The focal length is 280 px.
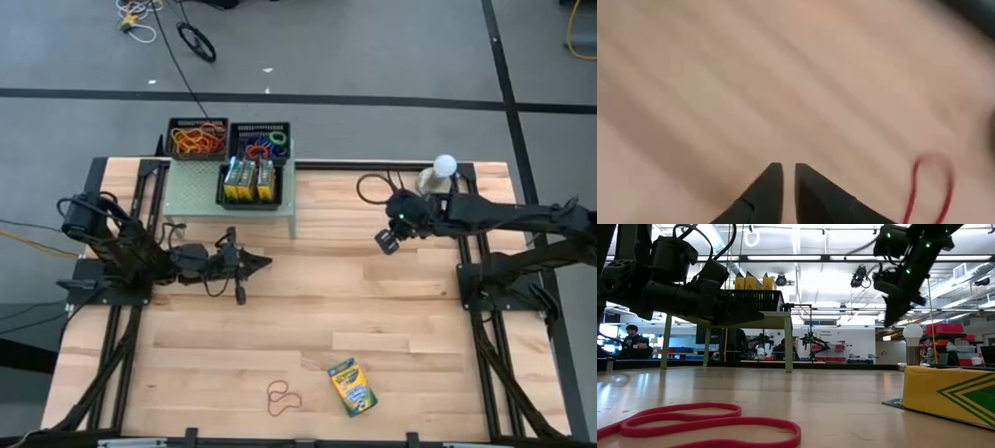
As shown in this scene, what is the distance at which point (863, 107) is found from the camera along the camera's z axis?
0.806 ft

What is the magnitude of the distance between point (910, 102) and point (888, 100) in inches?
0.80

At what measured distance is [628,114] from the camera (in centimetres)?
21.1

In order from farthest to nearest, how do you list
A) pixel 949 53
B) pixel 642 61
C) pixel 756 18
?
1. pixel 949 53
2. pixel 756 18
3. pixel 642 61

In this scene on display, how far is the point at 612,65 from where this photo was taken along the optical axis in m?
0.218

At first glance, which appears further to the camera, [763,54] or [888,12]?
[888,12]

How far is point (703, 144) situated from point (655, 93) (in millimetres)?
58

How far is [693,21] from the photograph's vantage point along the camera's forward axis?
23.9 centimetres

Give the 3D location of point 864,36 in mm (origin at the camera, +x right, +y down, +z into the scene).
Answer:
(60, -67, 263)

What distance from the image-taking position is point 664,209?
19.9cm

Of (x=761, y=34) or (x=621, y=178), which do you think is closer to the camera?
(x=621, y=178)

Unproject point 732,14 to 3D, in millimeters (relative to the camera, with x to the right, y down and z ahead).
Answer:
(-57, -85, 247)

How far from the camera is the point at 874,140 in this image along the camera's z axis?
0.240 m

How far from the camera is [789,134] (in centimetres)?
22.9

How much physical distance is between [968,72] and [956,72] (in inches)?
0.42

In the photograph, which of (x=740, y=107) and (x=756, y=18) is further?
(x=756, y=18)

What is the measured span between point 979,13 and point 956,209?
0.577 ft

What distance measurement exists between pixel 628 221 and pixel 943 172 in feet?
0.826

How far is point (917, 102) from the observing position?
256mm

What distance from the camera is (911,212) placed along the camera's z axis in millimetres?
231

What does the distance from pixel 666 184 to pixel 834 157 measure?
13.3 cm

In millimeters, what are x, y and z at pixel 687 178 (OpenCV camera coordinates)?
(-83, 51, 207)

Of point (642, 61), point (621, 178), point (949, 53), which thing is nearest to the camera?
point (621, 178)
